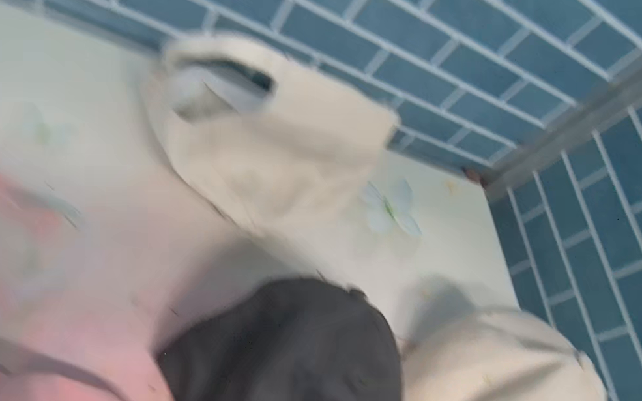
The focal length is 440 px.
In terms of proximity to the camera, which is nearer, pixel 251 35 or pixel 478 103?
pixel 251 35

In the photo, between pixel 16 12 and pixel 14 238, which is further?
pixel 16 12

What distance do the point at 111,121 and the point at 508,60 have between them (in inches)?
18.26

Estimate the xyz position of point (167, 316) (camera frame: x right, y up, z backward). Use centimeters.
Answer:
(-11.8, -8.3, -31.2)

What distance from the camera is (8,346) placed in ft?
0.786

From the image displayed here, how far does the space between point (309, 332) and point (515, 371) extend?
8.38 inches

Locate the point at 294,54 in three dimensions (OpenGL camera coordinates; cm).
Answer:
(-3.5, 14.7, -53.1)

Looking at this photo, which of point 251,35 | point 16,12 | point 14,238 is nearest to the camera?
point 14,238

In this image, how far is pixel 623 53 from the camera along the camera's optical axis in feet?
2.029

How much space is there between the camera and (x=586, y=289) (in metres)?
0.600

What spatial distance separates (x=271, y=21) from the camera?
1.619ft

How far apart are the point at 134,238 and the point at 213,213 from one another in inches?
3.06

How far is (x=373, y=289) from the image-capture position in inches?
18.25

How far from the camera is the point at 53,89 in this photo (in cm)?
35.7

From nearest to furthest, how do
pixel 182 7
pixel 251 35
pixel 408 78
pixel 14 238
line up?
pixel 14 238, pixel 182 7, pixel 251 35, pixel 408 78

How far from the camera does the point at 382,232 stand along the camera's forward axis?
51.9cm

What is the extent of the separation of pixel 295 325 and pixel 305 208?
0.484 ft

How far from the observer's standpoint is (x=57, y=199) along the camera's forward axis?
1.014ft

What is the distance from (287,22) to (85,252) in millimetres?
313

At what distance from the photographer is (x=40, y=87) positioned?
351mm

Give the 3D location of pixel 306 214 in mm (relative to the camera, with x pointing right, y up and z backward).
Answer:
(-16, -15, -403)

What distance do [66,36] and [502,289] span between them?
567 mm

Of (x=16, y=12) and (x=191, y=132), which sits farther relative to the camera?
(x=16, y=12)
